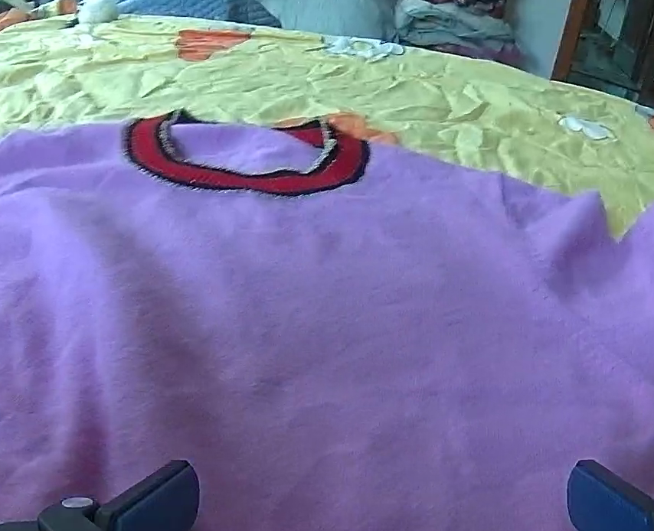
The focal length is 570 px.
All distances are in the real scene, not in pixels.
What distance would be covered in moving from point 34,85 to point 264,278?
42.8cm

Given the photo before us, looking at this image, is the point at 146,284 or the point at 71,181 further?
the point at 71,181

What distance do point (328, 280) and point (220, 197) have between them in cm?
10.0

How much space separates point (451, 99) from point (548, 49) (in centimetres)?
206.8

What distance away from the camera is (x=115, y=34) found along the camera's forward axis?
0.699m

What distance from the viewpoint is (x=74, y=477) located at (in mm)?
170

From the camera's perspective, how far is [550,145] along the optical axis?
18.35 inches

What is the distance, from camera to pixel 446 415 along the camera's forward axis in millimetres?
205

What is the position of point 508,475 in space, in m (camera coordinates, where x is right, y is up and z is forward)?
(0.063, -0.073, 0.183)

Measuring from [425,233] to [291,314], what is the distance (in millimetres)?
98

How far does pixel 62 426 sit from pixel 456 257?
20.0 centimetres

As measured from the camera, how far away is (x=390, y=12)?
1937 mm

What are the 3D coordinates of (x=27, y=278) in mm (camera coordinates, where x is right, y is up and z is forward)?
(-144, -3, 249)

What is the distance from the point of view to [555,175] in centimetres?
41.5

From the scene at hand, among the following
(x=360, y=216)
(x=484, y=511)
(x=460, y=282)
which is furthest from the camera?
(x=360, y=216)

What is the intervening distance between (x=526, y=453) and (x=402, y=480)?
0.160 ft

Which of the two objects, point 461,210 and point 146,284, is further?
point 461,210

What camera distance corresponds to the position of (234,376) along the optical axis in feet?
0.701

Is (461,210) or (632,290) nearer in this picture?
(632,290)

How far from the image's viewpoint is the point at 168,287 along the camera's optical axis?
249mm

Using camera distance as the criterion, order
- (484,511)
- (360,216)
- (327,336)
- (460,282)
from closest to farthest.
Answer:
(484,511), (327,336), (460,282), (360,216)

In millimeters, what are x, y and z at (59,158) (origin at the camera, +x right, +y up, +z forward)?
(-184, 77, 360)

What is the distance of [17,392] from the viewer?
7.82 inches
